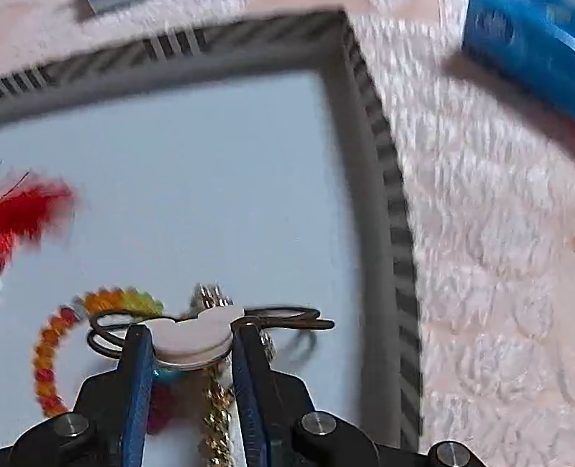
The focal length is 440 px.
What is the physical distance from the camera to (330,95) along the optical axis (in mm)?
226

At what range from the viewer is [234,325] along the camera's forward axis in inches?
5.14

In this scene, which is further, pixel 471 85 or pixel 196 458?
pixel 471 85

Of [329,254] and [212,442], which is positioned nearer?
[212,442]

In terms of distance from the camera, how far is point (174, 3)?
301mm

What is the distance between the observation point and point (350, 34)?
20.3 centimetres

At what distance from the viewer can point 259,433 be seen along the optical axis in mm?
81

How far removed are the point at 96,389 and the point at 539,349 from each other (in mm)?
162

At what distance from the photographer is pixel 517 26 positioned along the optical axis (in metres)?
0.192

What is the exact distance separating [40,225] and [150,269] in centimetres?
7.4

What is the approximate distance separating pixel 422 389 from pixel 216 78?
0.643 ft

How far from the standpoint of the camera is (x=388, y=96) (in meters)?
0.227

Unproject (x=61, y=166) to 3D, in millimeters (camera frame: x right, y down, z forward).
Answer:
(-126, -38, 226)

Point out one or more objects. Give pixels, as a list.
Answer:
- hair tie (201, 339)

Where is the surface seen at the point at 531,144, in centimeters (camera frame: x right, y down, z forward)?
(12.9, -4.4, 20.2)

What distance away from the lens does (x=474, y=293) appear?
0.562 feet

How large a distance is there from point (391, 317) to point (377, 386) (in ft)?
0.082

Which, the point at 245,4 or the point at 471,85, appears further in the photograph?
the point at 245,4
